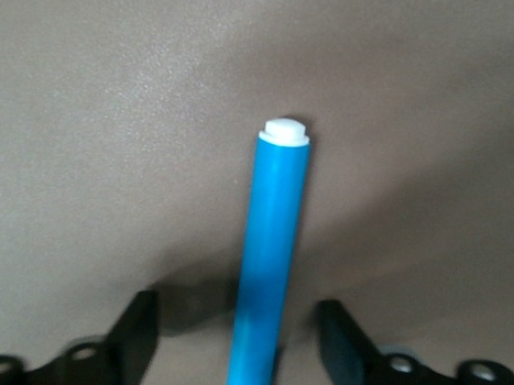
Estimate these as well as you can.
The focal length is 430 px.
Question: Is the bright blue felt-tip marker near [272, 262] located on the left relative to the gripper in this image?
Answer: Nope

